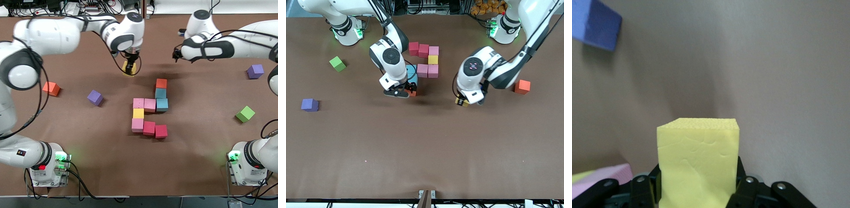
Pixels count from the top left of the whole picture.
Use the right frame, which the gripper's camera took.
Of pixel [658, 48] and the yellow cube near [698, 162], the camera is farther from pixel [658, 48].
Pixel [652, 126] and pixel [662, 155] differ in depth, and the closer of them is pixel [662, 155].
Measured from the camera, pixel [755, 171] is 26 centimeters away.
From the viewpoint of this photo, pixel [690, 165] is 12 centimeters away.
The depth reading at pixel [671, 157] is 12 centimeters.
